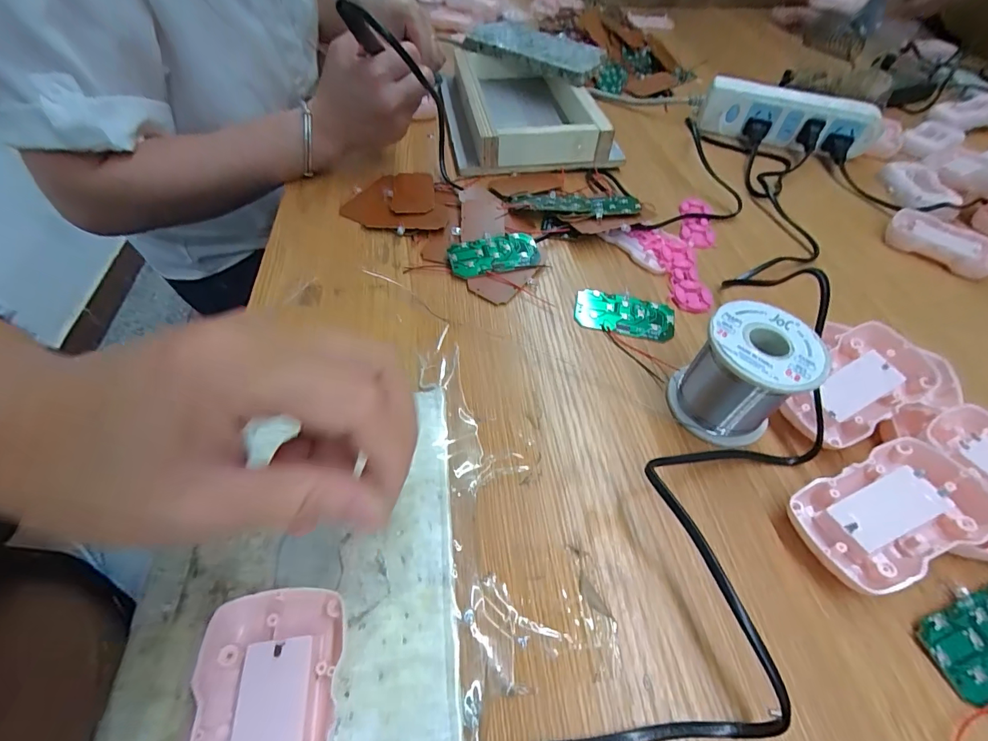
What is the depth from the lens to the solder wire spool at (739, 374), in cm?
25.6
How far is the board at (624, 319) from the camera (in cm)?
32.5
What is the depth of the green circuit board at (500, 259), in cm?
35.4
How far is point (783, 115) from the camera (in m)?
0.479
